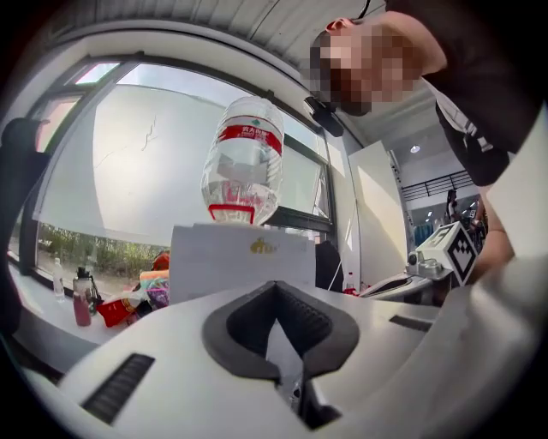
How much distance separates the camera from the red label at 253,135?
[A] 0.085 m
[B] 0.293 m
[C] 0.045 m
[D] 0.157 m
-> B
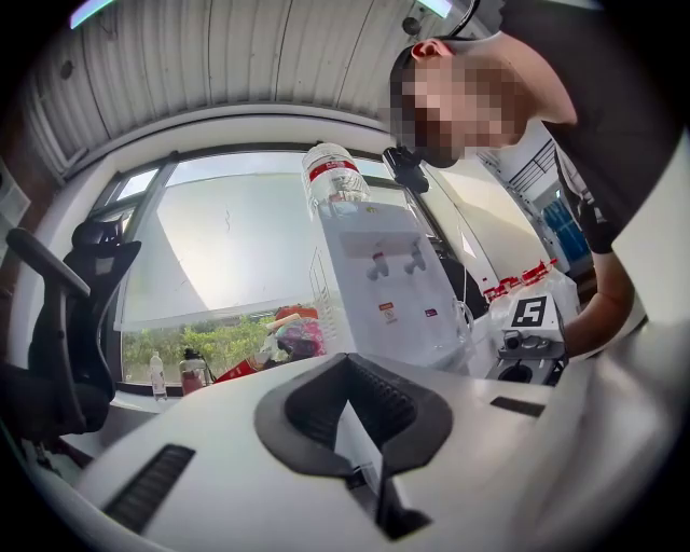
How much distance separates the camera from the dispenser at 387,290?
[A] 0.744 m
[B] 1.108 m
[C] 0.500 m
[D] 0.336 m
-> D
